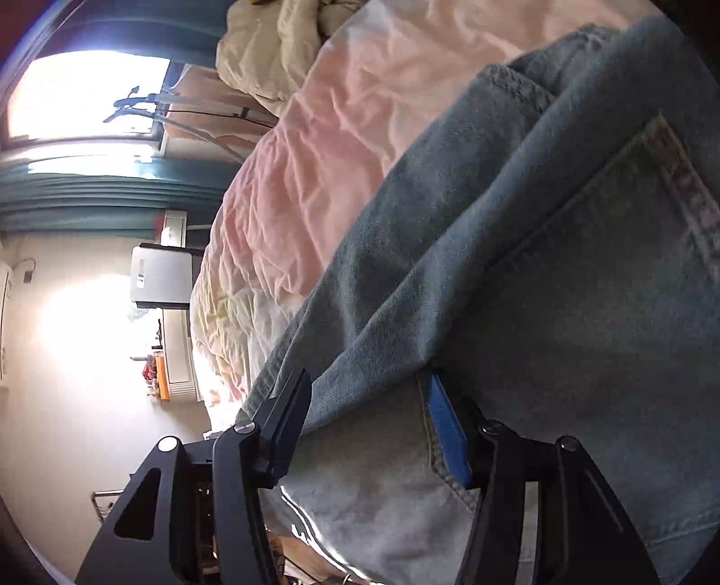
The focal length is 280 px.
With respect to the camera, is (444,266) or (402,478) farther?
(402,478)

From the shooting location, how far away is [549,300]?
0.084m

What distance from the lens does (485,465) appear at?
6.3 centimetres

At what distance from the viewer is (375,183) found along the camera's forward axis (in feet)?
0.607

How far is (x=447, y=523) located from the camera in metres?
0.114

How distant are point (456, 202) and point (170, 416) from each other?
1821mm

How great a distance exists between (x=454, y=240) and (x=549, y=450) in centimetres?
7.8

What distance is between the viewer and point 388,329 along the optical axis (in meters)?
0.118

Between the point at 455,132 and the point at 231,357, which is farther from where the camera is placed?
the point at 231,357

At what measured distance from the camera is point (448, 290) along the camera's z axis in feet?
0.311

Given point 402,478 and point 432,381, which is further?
point 402,478

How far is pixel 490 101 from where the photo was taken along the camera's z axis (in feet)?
0.239

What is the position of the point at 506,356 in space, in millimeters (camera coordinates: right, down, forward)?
(57, 22, 100)

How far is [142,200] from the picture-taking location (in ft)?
3.928

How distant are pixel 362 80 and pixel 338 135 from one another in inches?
2.13

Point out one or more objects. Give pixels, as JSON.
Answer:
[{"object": "stitched back pocket", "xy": [630, 252]}]

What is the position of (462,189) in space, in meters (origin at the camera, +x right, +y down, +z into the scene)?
(0.036, -0.043, 0.093)

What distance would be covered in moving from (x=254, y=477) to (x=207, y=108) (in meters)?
1.221
